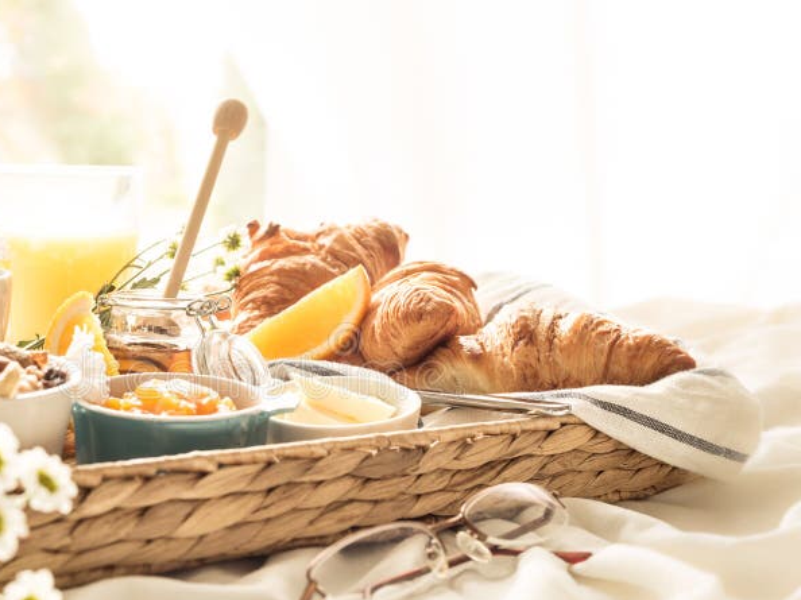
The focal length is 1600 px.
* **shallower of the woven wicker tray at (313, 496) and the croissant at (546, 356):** The woven wicker tray
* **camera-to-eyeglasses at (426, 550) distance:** 727 millimetres
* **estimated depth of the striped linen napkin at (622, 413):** 807 millimetres
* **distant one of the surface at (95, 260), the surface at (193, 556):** The surface at (95, 260)
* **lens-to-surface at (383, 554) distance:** 731 millimetres
